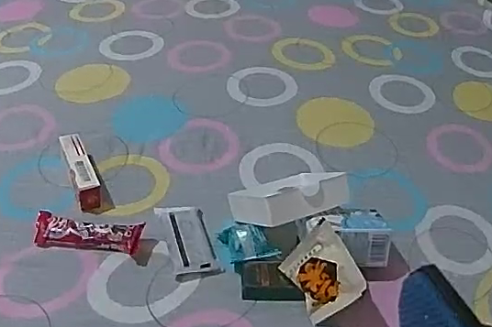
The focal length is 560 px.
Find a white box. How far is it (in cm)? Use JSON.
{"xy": [288, 196], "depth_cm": 51.6}
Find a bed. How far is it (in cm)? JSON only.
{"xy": [15, 84], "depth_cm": 81.9}
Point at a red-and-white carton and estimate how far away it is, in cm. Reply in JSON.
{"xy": [79, 171], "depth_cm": 61.1}
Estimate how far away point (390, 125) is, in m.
0.73
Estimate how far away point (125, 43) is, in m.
0.93
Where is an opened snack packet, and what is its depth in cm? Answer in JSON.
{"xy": [320, 277], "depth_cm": 47.3}
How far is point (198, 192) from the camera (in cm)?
63.1
